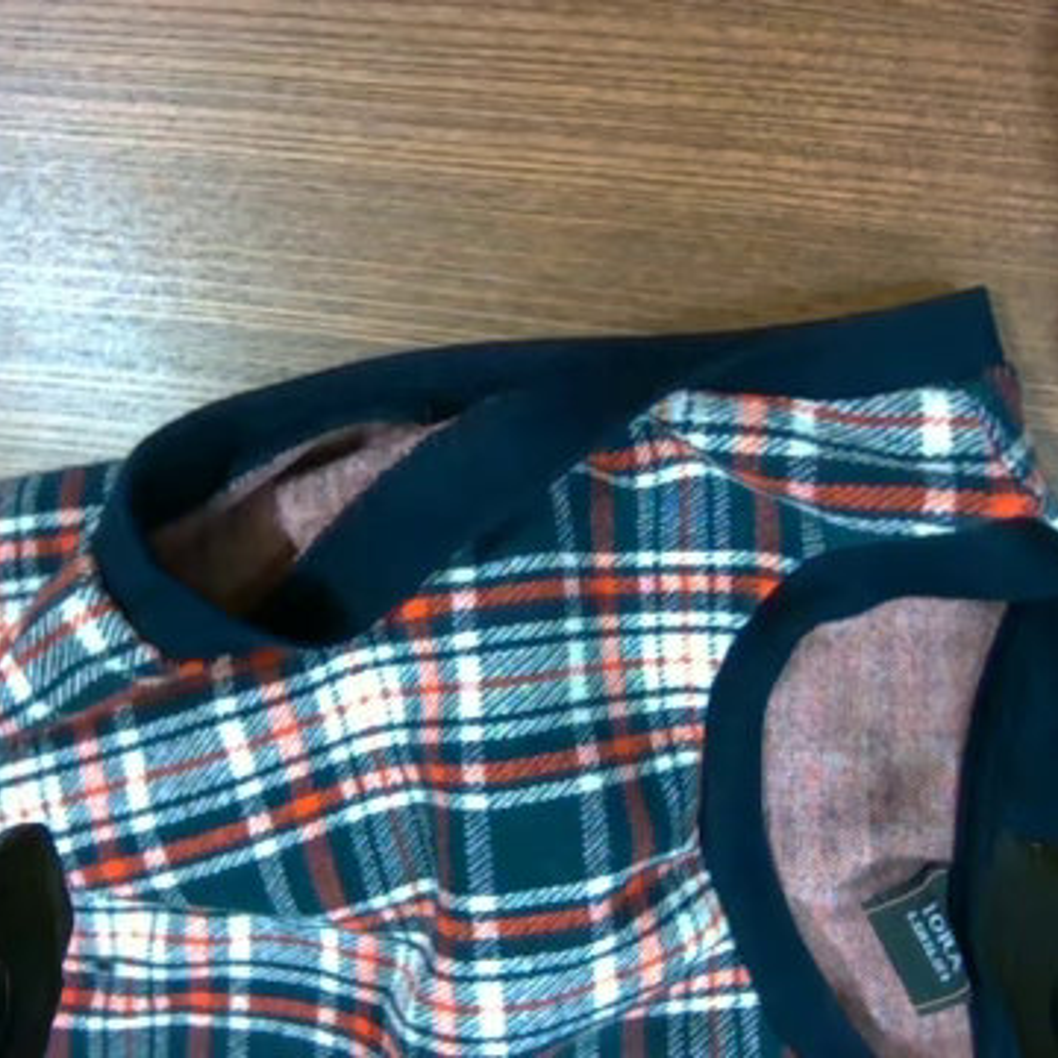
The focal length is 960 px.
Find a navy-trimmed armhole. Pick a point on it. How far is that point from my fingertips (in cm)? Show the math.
Where the fingertips would meet: pixel (543, 876), depth ≈ 9.5 cm
Navy-trimmed armhole: pixel (533, 398), depth ≈ 20.7 cm
Ahead = object depth - fingertip depth = 20.7 - 9.5 = 11.2 cm
Right of the fingertips ≈ -0.3 cm
Down from the fingertips ≈ -6.3 cm
Distance = sqrt(ahead^2 + right^2 + down^2) = sqrt(11.2^2 + (-0.3)^2 + (-6.3)^2) = 12.9 cm
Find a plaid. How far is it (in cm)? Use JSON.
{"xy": [374, 821], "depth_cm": 22.6}
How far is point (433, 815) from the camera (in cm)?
21.8
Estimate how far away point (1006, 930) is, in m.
0.09
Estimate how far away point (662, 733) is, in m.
0.23
